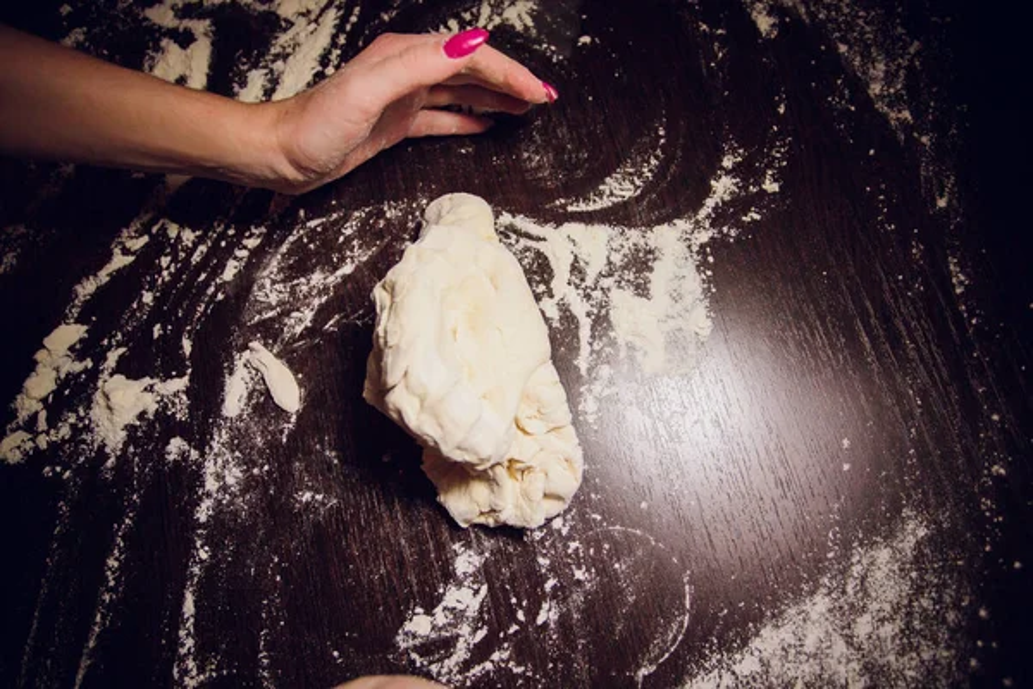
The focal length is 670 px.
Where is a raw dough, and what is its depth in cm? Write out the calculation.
Position in the image: (472, 374)
Opposite edges: (427, 209), (520, 526)
Apparent size = √((520 − 427)² + (526 − 209)²) = 330 px
Real size ≈ 20.0 cm
Depth = focal length × real size / apparent size = 670 × 20.0 / 330 = 40.6 cm
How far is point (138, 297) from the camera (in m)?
0.50
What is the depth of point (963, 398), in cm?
47.0
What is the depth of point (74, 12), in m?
0.55
